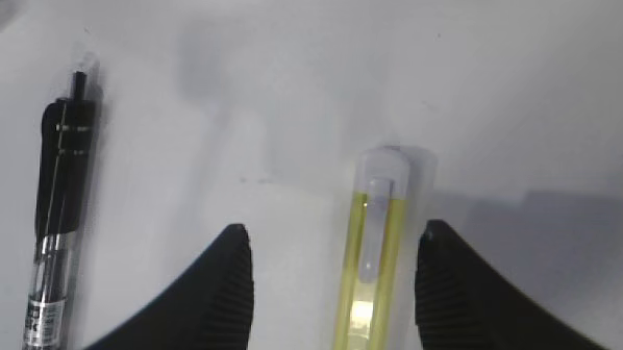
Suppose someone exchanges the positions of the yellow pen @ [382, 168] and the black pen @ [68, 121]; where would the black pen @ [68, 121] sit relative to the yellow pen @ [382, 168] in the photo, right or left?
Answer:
right
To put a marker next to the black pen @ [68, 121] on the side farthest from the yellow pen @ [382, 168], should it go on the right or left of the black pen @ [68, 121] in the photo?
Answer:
left
